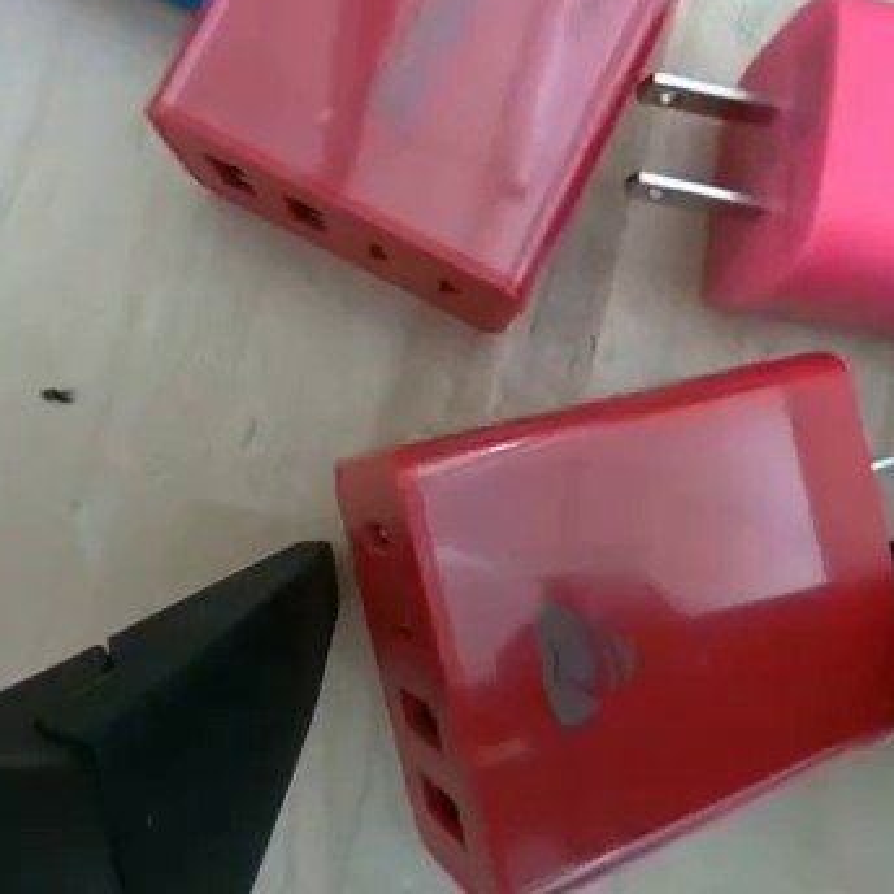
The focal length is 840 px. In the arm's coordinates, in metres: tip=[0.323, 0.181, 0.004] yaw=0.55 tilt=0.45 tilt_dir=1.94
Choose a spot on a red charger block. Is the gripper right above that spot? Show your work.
Red charger block: pixel (619, 552)
Going straight down, the gripper lands at: (605, 572)
Error right in the picture ≈ -0.004 m
Error up in the picture ≈ 0.003 m
Picture right, in the arm's axes = (cos(yaw), sin(yaw)) = (cos(0.55), sin(0.55)) = (0.853, 0.523)
Picture up, in the arm's axes = (-sin(yaw), cos(yaw)) = (-0.523, 0.853)
Move = error right · picture right + error up · picture up = -0.004 · (0.853, 0.523) + 0.003 · (-0.523, 0.853) = (-0.005, 0.000) m
Goal = tip + move = (0.323, 0.181) + (-0.005, 0.000) = (0.318, 0.181) m
Length of the move = √((-0.005)² + 0.000²) = 0.005 m
Lined up (within 0.02 m)? 0.005 < 0.02, so yes
